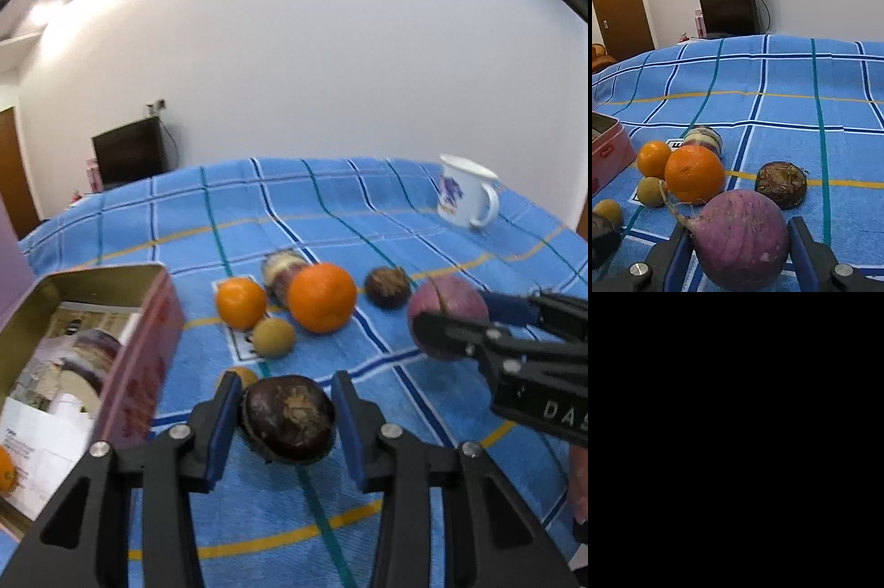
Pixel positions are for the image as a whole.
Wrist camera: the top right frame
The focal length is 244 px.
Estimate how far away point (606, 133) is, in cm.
22.1
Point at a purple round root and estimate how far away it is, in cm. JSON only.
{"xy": [745, 240], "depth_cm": 9.5}
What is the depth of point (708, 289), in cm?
13.2
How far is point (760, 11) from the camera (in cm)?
161.3
